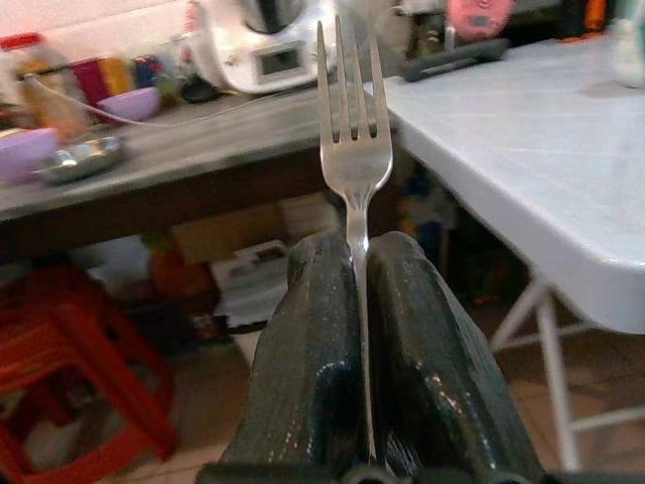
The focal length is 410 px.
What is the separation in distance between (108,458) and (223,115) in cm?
78.4

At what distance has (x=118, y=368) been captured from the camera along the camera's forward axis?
89.3cm

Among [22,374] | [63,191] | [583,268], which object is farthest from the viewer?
[22,374]

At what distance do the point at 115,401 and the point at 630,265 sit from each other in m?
0.978

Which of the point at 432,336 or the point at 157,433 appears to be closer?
the point at 432,336

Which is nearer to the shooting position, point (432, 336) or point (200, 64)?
point (432, 336)

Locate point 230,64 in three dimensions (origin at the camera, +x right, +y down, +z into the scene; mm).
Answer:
(-203, -379, 894)

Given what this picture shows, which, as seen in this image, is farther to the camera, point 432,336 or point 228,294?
point 228,294

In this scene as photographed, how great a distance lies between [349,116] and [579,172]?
0.255 meters

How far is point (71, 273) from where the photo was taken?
0.920 m

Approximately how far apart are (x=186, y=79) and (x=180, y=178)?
1.991ft

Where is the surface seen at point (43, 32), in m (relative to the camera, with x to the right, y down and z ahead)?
(-0.727, -0.532, 1.064)

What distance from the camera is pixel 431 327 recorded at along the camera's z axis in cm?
6.2

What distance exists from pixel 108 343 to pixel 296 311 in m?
0.959

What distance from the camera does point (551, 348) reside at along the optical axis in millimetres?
704

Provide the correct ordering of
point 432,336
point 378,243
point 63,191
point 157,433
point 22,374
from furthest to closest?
1. point 157,433
2. point 22,374
3. point 63,191
4. point 378,243
5. point 432,336

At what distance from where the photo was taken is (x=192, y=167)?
0.559m

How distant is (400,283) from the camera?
0.232 ft

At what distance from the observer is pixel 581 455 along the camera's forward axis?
817 millimetres

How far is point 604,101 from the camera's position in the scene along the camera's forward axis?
1.418 ft

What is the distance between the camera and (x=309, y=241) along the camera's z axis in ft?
0.307

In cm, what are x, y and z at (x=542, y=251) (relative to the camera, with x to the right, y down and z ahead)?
(14.7, 1.0, 27.2)

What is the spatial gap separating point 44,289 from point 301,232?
638 mm
